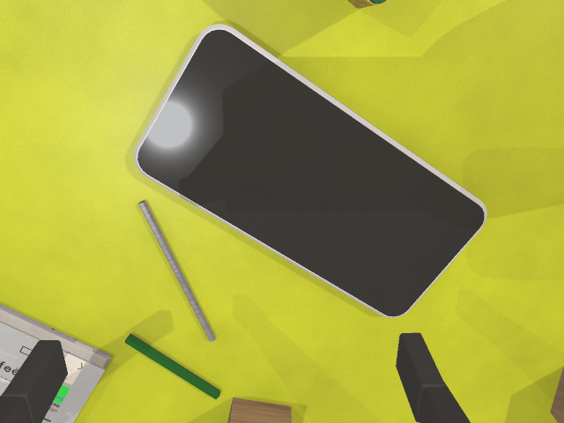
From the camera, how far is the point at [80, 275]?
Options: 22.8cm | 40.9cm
22.8cm
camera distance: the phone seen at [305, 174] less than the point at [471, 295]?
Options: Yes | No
Yes
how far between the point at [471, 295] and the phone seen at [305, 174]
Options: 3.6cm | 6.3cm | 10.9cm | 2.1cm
10.9cm
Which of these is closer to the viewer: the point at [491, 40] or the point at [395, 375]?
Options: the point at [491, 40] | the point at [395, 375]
the point at [491, 40]
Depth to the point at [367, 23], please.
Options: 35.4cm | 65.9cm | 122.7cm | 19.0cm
19.0cm
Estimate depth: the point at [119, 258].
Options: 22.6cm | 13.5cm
22.6cm
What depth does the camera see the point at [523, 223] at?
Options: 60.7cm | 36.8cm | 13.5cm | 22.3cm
22.3cm
